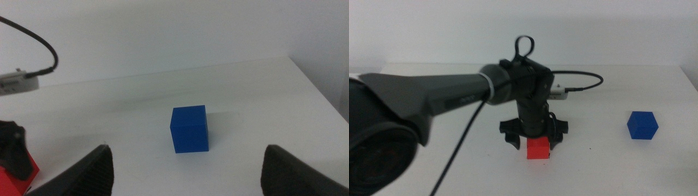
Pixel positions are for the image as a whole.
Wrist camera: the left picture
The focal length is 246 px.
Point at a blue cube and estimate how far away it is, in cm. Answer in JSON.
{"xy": [190, 129], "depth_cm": 33.4}
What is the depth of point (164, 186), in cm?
32.5
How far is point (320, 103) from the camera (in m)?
0.421
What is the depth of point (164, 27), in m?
0.596
